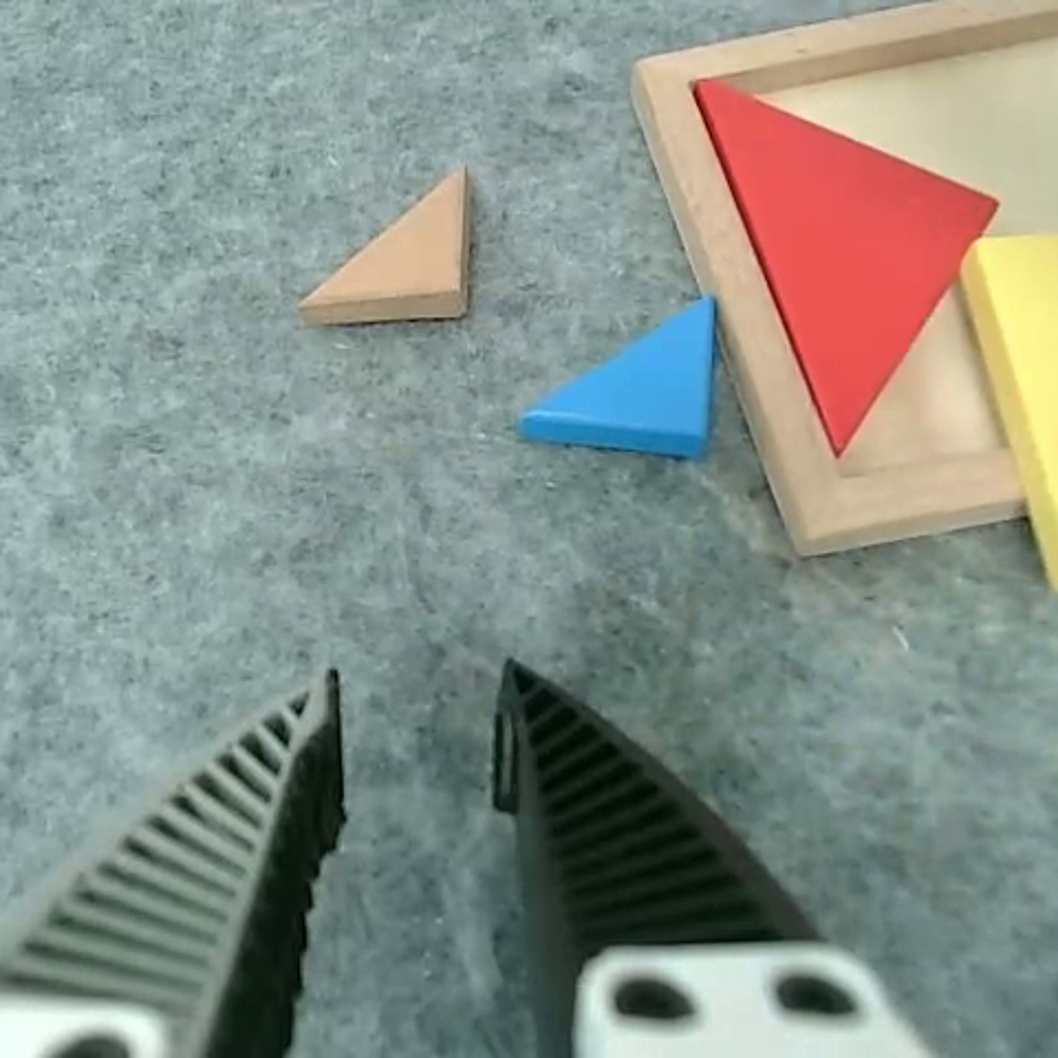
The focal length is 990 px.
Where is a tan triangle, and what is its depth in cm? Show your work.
Position in the image: (402, 265)
Edge pixels: (379, 236), (449, 318)
Size in pixels = √((449 - 379)² + (318 - 236)²) = 108 px
True size ≈ 2.3 cm
Distance = focal length · true size / size in pixels = 990 · 2.3 / 108 = 21.1 cm
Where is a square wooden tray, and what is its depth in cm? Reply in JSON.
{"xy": [911, 488], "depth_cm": 17.8}
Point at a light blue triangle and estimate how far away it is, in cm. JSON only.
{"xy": [640, 391], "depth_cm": 18.8}
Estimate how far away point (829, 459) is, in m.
0.180
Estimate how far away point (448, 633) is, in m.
0.180
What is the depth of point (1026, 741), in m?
0.163
